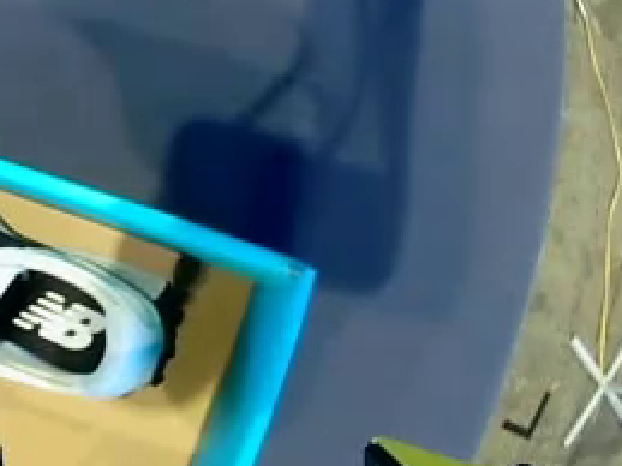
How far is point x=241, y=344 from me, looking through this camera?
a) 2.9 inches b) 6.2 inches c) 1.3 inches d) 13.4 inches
d)
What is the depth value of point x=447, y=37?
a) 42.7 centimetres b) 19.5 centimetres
a)
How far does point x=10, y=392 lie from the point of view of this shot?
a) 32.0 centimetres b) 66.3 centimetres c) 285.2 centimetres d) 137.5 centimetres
a)
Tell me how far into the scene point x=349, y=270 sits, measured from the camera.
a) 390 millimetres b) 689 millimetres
a)
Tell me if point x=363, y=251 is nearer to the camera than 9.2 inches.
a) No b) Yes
a)
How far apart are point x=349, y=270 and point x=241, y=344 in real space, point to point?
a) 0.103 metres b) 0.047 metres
a)
